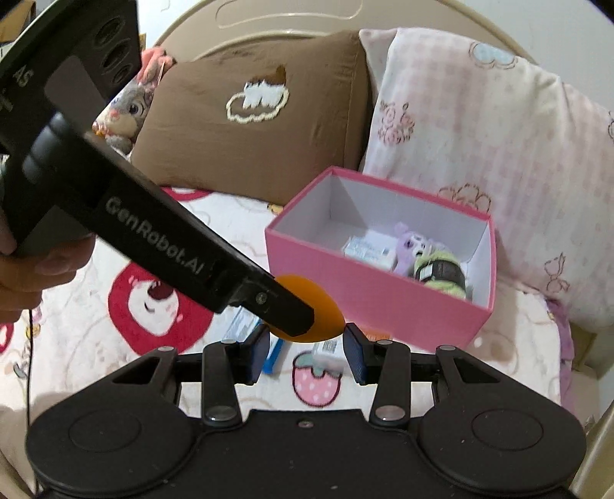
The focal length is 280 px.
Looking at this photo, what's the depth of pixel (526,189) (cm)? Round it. 33 centimeters.
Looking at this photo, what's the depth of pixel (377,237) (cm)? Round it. 50 centimeters.
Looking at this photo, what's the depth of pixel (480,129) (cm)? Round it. 33 centimeters.
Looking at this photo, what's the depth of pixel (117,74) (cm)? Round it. 10 centimeters.
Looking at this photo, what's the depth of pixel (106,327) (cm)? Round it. 36 centimeters.
